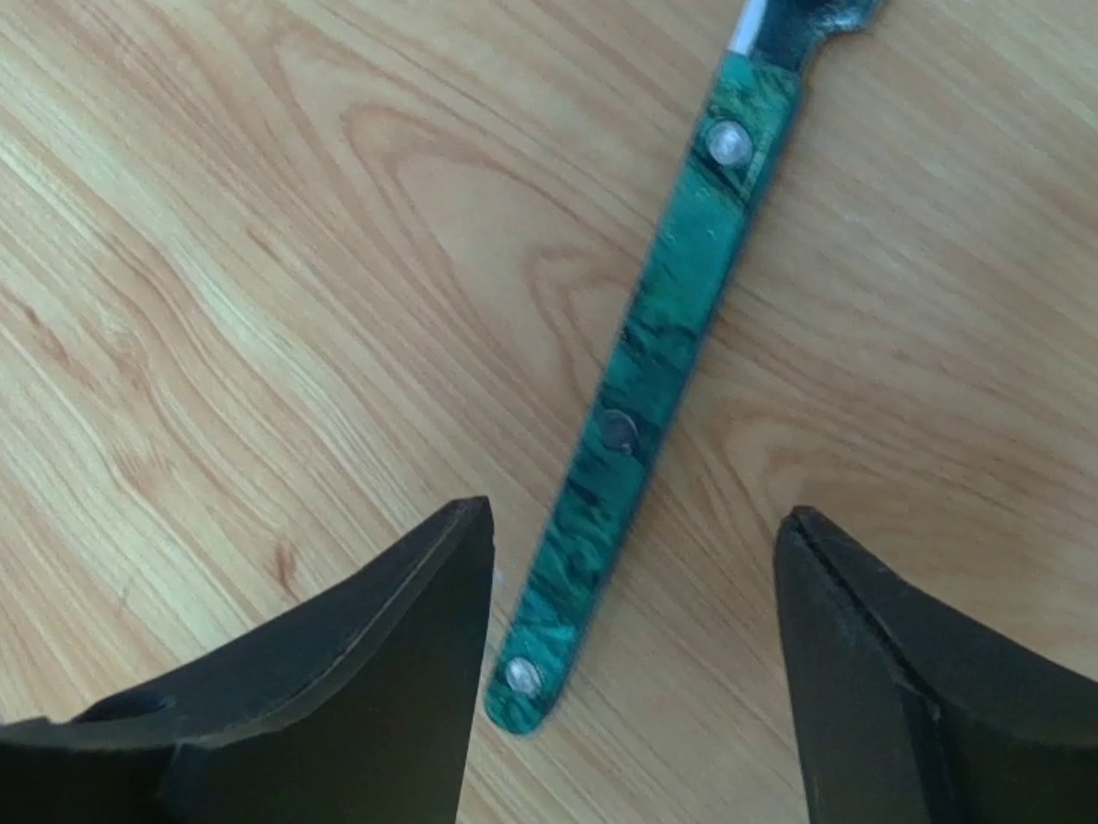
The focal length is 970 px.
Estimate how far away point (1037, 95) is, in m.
0.133
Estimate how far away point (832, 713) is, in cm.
10.9
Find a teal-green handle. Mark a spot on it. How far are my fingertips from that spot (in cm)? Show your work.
Where the fingertips would meet: at (632, 526), depth ≈ 14.9 cm
Teal-green handle: at (752, 95), depth ≈ 13.8 cm
Forward = object depth − fingertip depth = 13.8 − 14.9 = -1.1 cm
Right of the fingertips ≈ 1.7 cm
Down from the fingertips ≈ -6.2 cm
Distance = √(forward² + right² + down²) = √((-1.1)² + 1.7² + (-6.2)²) = 6.5 cm
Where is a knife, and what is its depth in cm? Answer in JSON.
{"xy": [612, 464], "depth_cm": 15.4}
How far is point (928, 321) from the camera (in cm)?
14.2
